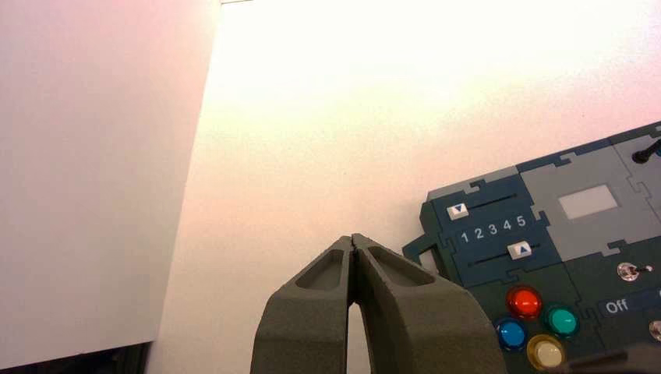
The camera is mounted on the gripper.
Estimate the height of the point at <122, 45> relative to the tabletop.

6.8 inches.

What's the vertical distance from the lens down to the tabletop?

18.4 inches.

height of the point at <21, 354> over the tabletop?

7.3 inches.

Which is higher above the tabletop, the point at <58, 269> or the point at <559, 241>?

The point at <58, 269>.

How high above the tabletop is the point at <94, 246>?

5.5 inches.

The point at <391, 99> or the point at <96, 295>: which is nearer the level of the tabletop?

The point at <391, 99>.

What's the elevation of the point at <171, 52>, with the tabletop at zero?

3.7 inches.

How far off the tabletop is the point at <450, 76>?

0.0 inches.

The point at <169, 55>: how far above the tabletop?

3.8 inches.

